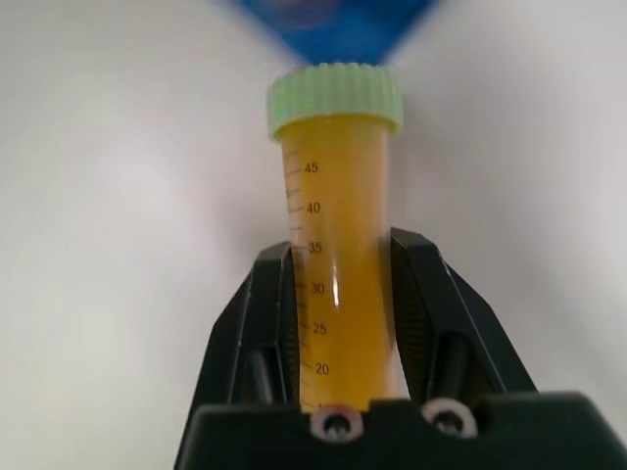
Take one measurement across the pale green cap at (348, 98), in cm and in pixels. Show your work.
Actual size ≈ 3.1 cm
Edge pixels: (267, 104), (401, 95)
Size in pixels = sqrt((401 - 267)^2 + (104 - 95)^2) = 134 px
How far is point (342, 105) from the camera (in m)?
0.08
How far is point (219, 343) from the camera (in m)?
0.07
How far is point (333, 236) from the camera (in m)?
0.09
